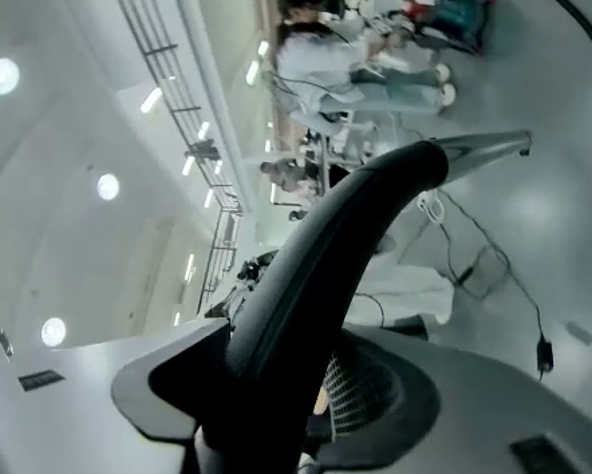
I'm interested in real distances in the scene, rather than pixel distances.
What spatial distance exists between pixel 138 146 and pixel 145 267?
11.799 ft

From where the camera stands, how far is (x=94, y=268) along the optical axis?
344.5 cm

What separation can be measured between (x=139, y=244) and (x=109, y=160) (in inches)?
102.37

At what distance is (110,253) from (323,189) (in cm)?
533.7

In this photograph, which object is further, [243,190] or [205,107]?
[243,190]

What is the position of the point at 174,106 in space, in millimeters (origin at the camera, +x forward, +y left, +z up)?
(3178, 2385, 2626)

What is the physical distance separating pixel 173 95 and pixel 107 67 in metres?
1.486

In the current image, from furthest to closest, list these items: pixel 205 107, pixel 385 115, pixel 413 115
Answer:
1. pixel 205 107
2. pixel 385 115
3. pixel 413 115

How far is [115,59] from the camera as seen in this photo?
2.022 m

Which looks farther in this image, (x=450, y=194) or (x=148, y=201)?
(x=148, y=201)

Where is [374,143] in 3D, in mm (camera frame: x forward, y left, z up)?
(2484, -1058, 1212)

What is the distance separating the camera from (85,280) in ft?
10.409

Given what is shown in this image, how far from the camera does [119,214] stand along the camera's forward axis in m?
4.071

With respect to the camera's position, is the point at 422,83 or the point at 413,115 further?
the point at 413,115

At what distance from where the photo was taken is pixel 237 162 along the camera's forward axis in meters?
4.442

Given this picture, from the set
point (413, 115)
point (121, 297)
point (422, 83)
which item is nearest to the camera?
point (422, 83)

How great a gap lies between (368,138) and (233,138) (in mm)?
2679

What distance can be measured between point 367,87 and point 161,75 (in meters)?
3.679

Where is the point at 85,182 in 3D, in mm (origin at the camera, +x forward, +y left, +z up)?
(2903, 4443, 1105)

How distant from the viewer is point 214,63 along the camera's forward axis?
2.367 m

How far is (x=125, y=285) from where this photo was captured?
4497 millimetres

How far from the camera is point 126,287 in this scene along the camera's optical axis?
4.546m

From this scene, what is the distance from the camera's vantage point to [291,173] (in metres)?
2.958
